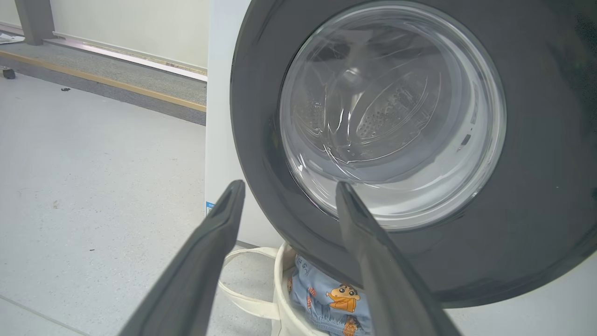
camera range to point (68,249) ... 574 mm.
closer to camera (point (457,157) vs point (385,36)) ... Point (385,36).
depth to point (378,167) ... 505 mm.
relative depth point (84,228) wrt point (235,311) ... 89 mm.
